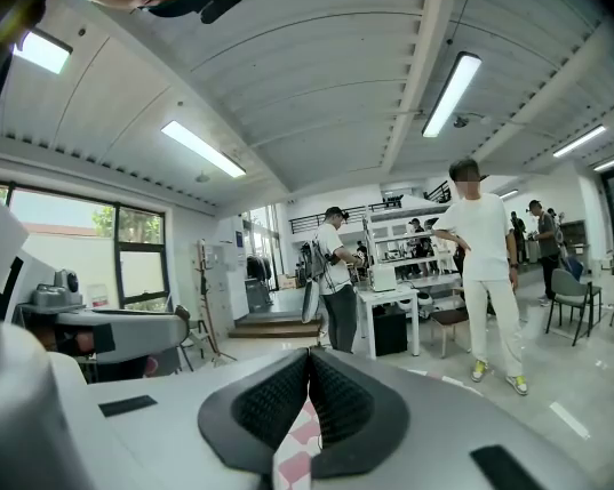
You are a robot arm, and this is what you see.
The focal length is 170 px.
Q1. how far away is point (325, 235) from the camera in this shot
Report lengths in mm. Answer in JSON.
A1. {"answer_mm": 1593}

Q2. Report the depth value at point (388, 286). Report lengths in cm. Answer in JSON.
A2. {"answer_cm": 177.7}

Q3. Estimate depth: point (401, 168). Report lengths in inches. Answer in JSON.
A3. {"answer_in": 117.7}

